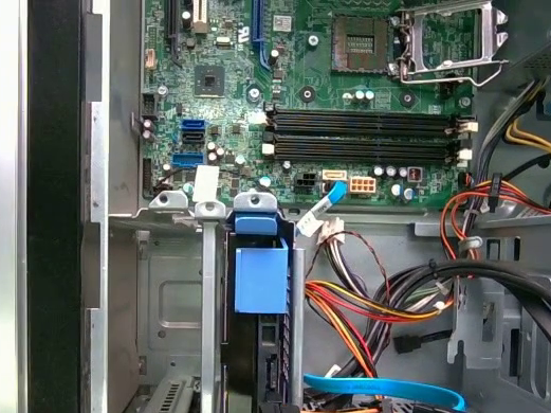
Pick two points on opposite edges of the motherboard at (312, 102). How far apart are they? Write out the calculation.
Physical size ~ 24.5 cm
Endpoints: (142, 101), (472, 104)
Apparent size = sqrt((472 - 142)**2 + (104 - 101)**2) = 330 px
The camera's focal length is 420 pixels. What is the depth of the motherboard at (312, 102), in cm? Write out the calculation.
Depth = focal length * physical size / apparent size = 420 * 24.5 / 330 = 31.2 cm
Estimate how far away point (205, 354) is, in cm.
17.3
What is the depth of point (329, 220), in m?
0.319
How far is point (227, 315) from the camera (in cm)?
17.4
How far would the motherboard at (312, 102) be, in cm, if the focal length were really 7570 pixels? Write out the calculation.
Depth = focal length * physical size / apparent size = 7570 * 24.5 / 330 = 562.0 cm
